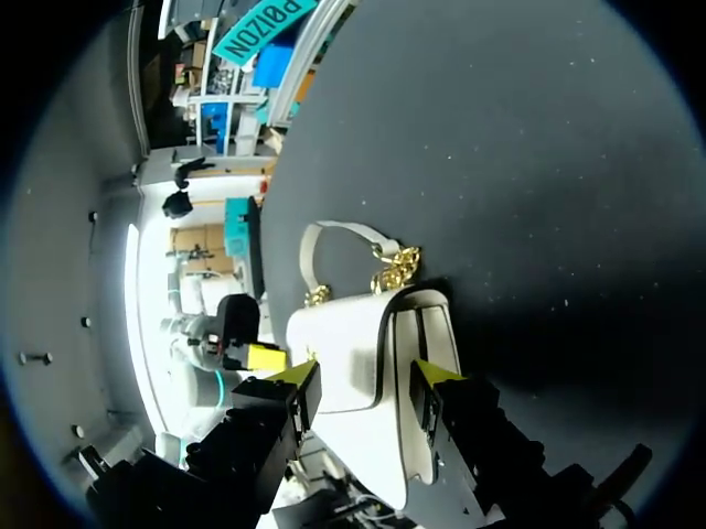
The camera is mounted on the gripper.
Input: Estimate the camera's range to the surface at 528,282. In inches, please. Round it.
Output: About 3 inches from the camera.
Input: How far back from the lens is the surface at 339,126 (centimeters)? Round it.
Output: Around 23 centimeters.
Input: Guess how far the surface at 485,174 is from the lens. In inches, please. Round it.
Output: I'd say 4 inches.
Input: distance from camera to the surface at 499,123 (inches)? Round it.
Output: The surface at 499,123 sits about 3 inches away.
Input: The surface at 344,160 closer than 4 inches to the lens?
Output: no
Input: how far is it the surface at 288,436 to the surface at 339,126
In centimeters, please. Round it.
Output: Roughly 28 centimeters.
